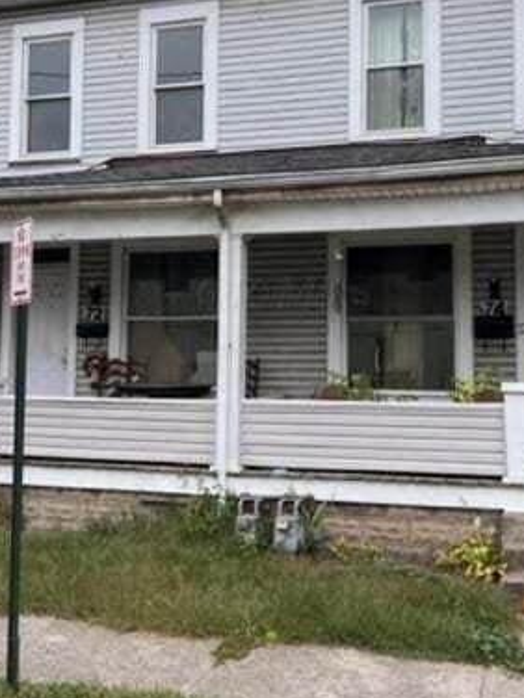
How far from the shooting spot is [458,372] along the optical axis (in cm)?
922

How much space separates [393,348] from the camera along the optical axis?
955cm

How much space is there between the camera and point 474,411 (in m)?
7.51

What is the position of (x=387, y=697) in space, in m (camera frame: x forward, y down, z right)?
(4.70, 1.79, 0.65)

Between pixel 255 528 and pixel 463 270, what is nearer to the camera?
pixel 255 528

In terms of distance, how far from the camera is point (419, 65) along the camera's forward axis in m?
9.47

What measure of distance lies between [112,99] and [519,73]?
4.73m

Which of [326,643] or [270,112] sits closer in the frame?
[326,643]

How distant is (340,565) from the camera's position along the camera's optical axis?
7.15 meters

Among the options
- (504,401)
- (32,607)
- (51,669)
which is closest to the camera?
(51,669)

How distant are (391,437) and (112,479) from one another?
8.63 ft

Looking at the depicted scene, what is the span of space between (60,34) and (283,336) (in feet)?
15.4

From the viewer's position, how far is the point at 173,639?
567cm

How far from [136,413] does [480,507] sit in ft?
10.8

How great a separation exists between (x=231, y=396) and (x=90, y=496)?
1686 millimetres

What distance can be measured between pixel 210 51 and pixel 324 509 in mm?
5554

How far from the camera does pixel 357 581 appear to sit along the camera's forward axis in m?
6.48

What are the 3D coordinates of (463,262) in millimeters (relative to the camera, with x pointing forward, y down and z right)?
(9232, -901, 2102)

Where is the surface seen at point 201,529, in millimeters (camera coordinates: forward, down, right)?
(7684, 1524, -507)

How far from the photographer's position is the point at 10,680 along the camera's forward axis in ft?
15.0

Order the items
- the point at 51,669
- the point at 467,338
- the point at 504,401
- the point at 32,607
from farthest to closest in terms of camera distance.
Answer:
the point at 467,338 > the point at 504,401 > the point at 32,607 > the point at 51,669

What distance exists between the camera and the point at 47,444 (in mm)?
8881

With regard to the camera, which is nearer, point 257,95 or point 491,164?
point 491,164
